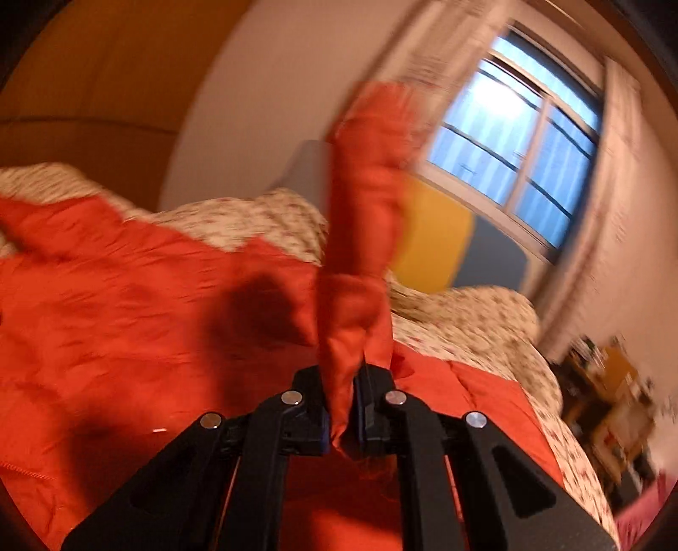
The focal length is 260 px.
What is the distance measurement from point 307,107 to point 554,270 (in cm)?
167.5

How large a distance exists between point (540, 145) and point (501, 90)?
0.450 meters

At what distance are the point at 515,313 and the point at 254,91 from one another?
1782 millimetres

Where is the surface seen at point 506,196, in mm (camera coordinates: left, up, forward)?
(-1004, 534, 1273)

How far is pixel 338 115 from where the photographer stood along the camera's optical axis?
3.775 feet

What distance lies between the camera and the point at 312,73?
3.570 ft

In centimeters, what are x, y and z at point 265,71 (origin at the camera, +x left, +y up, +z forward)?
(42.7, 125.2, 111.4)

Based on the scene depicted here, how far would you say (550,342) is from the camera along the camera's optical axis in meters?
1.046

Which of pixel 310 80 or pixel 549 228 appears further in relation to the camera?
pixel 549 228

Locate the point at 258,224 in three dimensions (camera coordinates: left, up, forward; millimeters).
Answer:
(238, 179, 742)

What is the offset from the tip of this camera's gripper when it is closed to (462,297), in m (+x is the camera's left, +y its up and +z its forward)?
(-0.491, -0.014, 0.833)

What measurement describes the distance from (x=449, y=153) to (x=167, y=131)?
168.6 cm

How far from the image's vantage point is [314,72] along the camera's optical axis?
3.554 ft

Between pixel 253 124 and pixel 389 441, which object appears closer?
pixel 389 441

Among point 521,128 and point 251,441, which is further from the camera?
point 521,128

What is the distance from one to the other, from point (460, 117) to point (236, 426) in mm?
1755

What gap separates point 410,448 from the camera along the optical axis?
0.057 meters

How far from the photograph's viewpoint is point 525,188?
1147 mm

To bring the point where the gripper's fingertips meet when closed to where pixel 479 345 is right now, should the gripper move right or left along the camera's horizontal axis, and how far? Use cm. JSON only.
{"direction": "right", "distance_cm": 55.1}

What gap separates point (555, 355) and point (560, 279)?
16.56 inches

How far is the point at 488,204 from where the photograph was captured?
1.231m

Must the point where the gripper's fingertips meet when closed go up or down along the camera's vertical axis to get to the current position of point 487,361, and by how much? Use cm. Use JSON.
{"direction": "down", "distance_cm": 18.4}

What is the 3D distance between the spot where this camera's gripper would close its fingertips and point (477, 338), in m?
0.985

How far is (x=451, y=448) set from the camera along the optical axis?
0.064m

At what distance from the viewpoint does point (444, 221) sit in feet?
3.193
